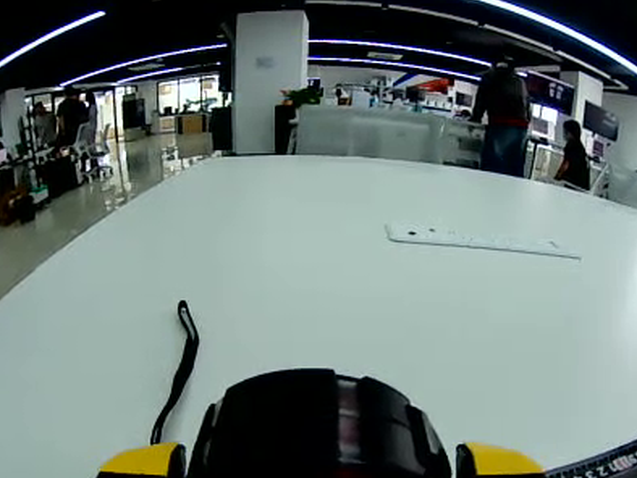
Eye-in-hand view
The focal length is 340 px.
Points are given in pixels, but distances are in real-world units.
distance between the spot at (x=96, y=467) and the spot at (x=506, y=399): 25.0 cm
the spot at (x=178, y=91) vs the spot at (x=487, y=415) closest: the spot at (x=487, y=415)
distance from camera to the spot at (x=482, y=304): 27.8 cm
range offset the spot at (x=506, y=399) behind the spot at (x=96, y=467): 5.2 cm
